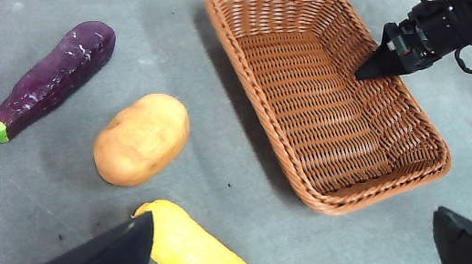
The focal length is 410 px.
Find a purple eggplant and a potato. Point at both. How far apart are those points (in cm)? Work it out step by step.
Purple eggplant: pixel (86, 47), depth ≈ 39.2 cm
Potato: pixel (147, 134), depth ≈ 34.3 cm
Gap across the image ≈ 11.1 cm
Depth gap = 39.2 − 34.3 = 4.9 cm
Distance = √(gap across the image² + depth gap²) = √(11.1² + 4.9²) = 12.1 cm
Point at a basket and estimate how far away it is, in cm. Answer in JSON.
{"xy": [354, 142], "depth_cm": 48.1}
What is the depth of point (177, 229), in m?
0.321
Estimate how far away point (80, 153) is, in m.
0.374
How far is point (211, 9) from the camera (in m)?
0.445
